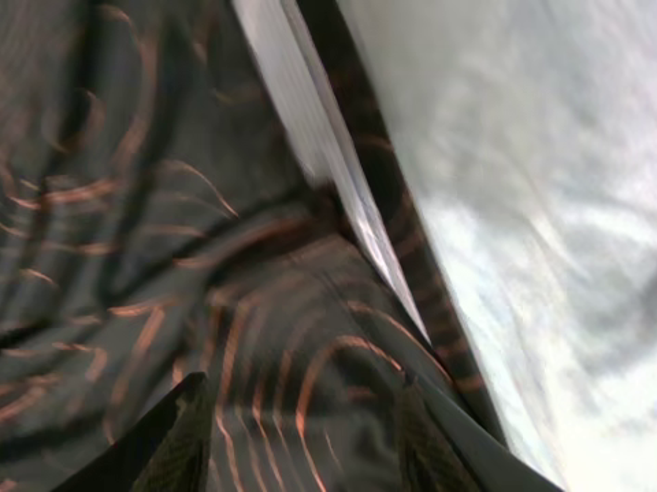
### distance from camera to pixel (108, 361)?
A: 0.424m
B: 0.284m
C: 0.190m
C

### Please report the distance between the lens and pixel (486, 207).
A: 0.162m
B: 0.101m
A

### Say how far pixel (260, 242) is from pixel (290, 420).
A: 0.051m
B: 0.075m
B

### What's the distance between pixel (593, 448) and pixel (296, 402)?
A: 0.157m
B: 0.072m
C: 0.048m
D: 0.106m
D

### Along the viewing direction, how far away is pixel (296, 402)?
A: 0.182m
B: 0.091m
A

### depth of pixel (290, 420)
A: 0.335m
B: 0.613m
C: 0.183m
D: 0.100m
C

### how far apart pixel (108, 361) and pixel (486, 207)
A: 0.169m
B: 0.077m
A

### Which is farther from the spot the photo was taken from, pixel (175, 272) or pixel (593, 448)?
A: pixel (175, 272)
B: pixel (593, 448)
A

